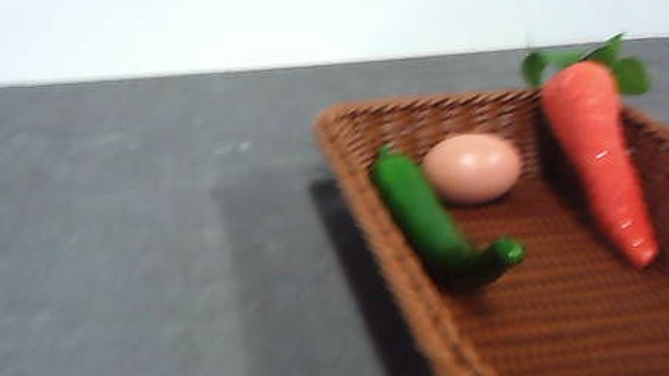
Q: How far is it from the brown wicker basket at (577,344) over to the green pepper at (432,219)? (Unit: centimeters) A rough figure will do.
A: Looks like 9 cm.
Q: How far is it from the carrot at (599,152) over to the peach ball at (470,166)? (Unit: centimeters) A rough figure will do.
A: Looks like 7 cm.
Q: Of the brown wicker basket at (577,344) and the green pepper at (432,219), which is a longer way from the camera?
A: I'd go with the green pepper.
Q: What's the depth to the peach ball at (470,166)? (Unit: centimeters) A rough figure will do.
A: Maybe 41 cm.
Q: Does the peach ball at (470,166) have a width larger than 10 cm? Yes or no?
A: No.
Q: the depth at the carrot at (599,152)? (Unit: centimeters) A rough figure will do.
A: Close to 39 cm.
